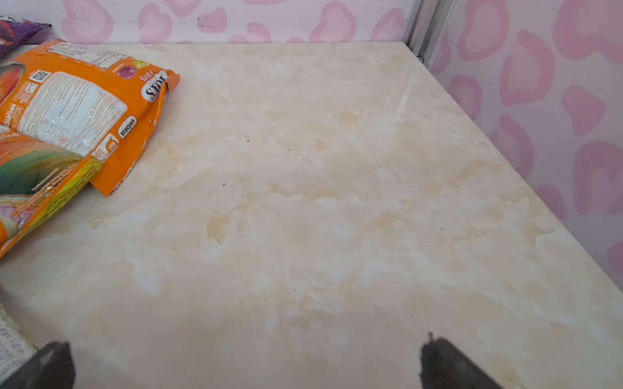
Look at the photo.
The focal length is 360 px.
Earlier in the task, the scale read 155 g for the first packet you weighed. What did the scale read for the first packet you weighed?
The scale read 155 g for the first packet.
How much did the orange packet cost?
I can't tell its price from the photo.
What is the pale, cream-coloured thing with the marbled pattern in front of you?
It is a flat surface that looks like a tabletop.
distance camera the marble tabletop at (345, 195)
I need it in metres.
approximately 0.27 m
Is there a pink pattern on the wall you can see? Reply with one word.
Yes
